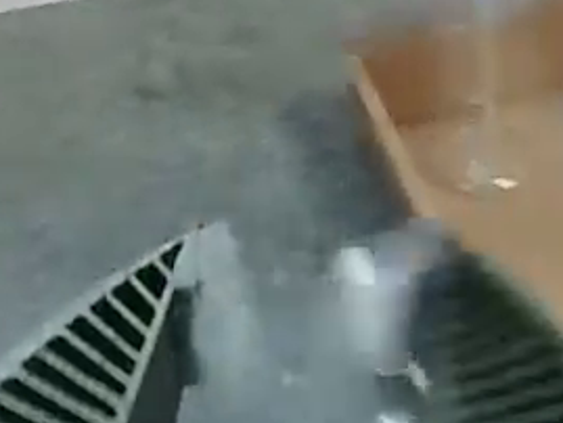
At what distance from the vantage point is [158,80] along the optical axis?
1.316 ft

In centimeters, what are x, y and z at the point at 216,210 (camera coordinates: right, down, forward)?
(-2.4, 0.0, 34.4)

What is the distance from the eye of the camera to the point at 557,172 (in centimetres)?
33.4

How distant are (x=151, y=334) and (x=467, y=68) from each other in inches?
9.97

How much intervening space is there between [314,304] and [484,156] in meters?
0.09

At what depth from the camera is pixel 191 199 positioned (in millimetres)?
349

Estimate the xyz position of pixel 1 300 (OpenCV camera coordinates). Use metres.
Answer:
(-0.096, 0.030, 0.326)

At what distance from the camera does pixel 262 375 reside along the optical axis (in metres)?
0.29

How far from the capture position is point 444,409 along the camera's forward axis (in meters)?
0.10

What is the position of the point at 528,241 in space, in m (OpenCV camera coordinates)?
(0.081, 0.010, 0.316)

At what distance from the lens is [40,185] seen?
1.193ft

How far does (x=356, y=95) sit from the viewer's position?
35.9 cm

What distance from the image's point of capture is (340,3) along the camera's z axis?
0.42 m

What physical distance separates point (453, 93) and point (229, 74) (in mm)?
96

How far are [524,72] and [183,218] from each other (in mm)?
138

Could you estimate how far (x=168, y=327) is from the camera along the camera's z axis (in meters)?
0.12
